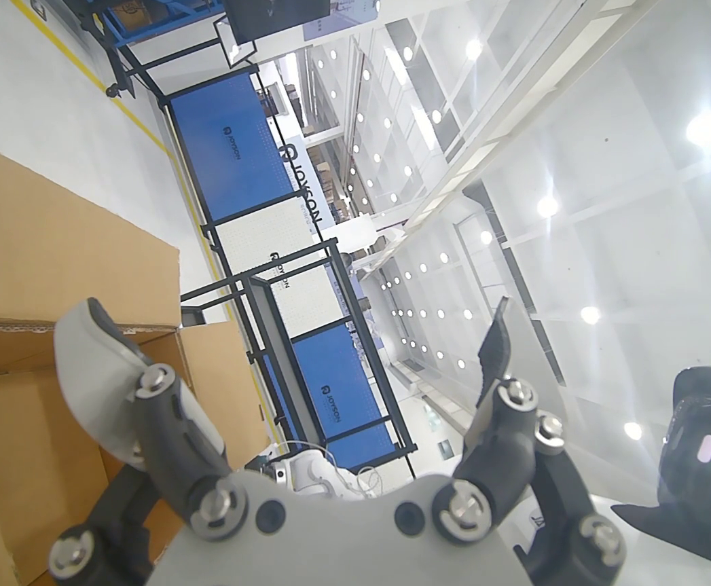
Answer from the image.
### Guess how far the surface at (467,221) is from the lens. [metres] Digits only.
6.24

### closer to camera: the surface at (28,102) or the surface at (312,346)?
surface at (28,102)

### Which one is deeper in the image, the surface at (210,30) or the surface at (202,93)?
surface at (202,93)

